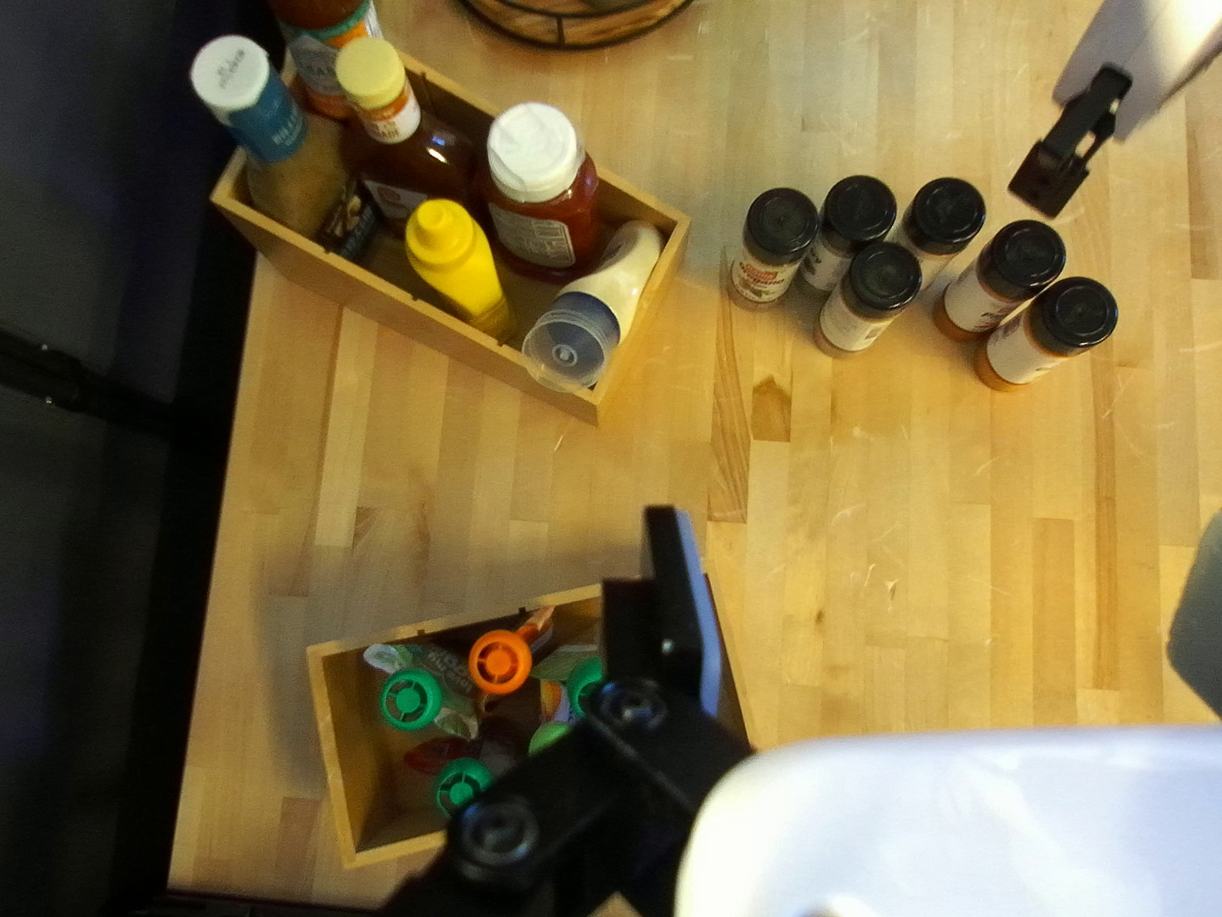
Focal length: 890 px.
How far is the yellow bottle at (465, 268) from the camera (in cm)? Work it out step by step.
Real span ≈ 4.1 cm
Edges: (439, 291), (490, 248)
Apparent span = √((490 - 439)² + (291 - 248)²) = 67 px
Depth = focal length · real span / apparent span = 890 · 4.1 / 67 = 54.5 cm
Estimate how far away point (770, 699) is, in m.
0.611
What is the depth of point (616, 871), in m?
0.104
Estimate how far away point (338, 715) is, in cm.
52.4
